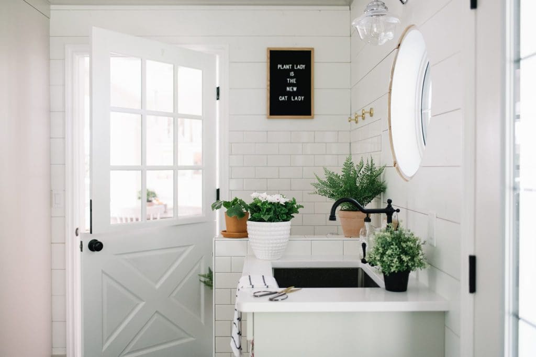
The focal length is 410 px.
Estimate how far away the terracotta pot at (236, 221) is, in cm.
222.5
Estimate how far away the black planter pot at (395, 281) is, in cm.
150.9
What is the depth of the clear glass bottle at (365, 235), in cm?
185.4
